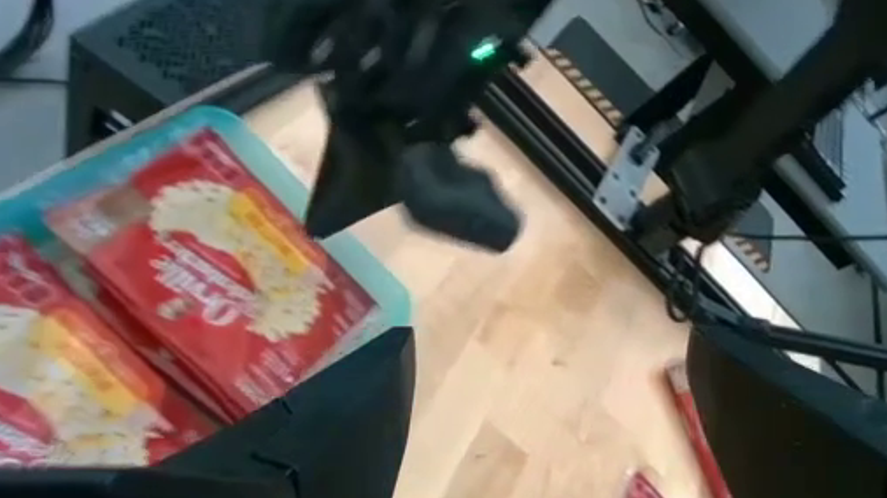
end effector lateral offset to the shallow teal-green plastic tray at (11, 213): Left 25.2 cm
sideways move to the packet at (190, 241): Left 19.1 cm
the shallow teal-green plastic tray approach depth from the jaw tips: 16.9 cm
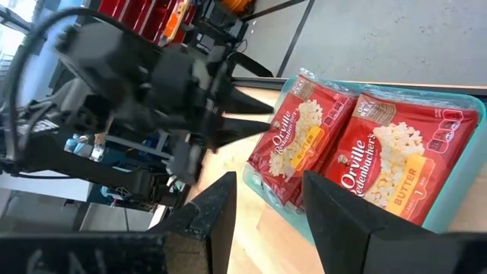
end effector lateral offset to the popcorn bag at (405, 140): Right 14.3 cm
sideways move to the shallow teal-green plastic tray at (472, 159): Right 16.5 cm
the popcorn bag at (405, 140) approach depth from the jaw tips: 12.2 cm
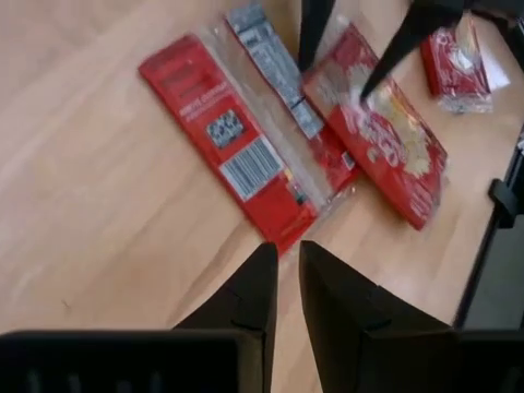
end effector lateral offset to the popcorn bag at (380, 127): Right 9.2 cm
the popcorn bag at (380, 127) approach depth from the jaw tips: 20.0 cm
